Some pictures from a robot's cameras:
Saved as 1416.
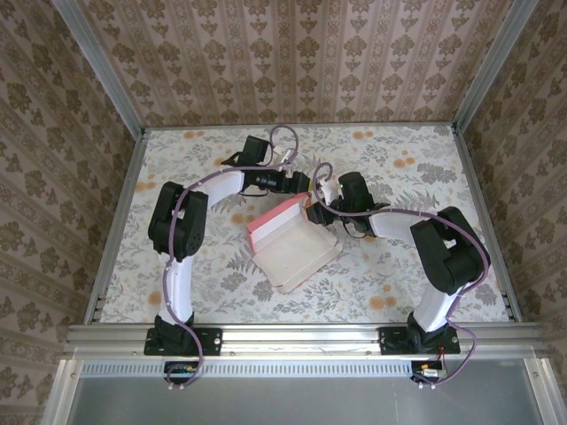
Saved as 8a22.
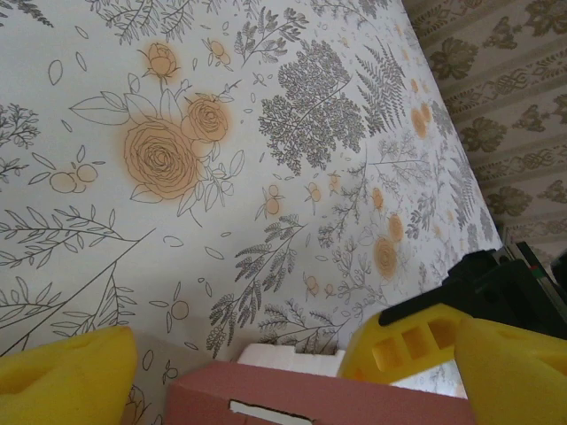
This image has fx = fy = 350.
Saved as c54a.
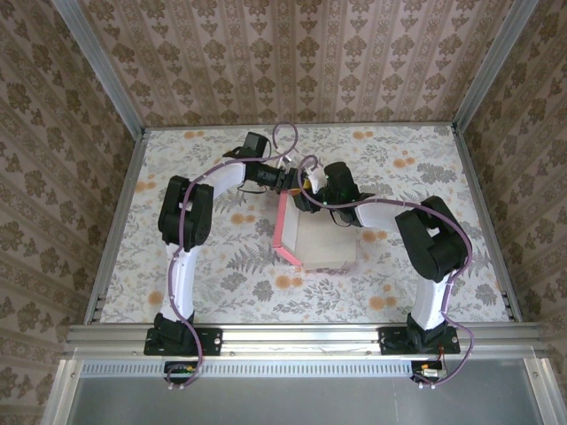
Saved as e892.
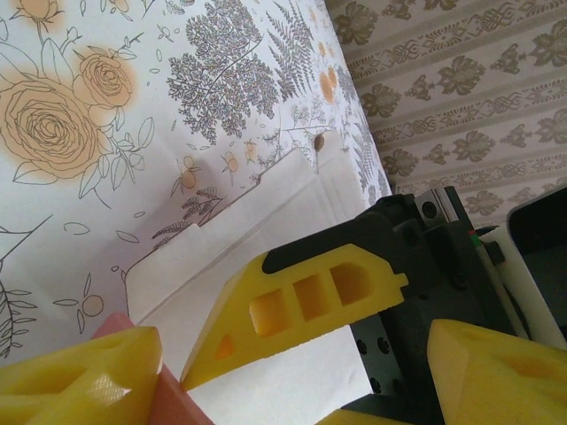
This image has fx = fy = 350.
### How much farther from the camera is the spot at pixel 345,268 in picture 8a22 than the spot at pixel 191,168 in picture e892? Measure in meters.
0.058 m

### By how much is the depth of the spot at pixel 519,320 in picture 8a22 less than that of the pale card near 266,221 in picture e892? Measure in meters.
0.135 m

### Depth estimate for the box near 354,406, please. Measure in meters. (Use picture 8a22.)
About 0.106 m

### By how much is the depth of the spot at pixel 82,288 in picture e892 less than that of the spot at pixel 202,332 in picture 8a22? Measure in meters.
0.029 m

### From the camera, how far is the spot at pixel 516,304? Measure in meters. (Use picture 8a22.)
About 0.134 m

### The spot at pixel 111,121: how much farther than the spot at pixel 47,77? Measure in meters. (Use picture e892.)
About 0.024 m

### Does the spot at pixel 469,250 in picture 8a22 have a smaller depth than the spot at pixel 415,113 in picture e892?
Yes

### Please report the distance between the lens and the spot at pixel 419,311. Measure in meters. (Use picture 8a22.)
About 0.135 m

